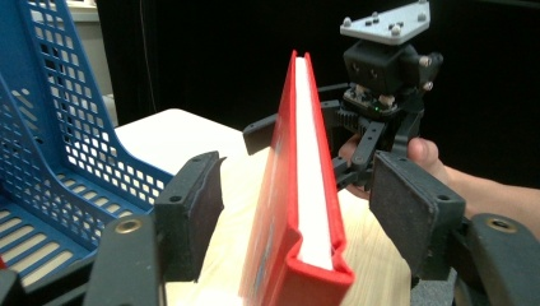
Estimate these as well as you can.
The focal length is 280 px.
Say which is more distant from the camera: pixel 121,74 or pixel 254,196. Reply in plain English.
Of pixel 121,74 and pixel 254,196, the one farther from the camera is pixel 121,74.
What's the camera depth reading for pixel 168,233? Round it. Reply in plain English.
The estimated depth of pixel 168,233 from the camera is 3 inches.
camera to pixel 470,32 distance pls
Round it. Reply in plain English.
The depth of pixel 470,32 is 29 inches.
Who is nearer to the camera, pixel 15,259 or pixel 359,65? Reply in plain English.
In the comparison between pixel 15,259 and pixel 359,65, the closer to the camera is pixel 359,65.
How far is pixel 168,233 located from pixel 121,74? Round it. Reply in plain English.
Between pixel 168,233 and pixel 121,74, the distance is 60 inches.
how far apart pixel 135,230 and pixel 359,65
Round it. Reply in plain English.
The vector from pixel 135,230 to pixel 359,65 has a length of 8 inches.
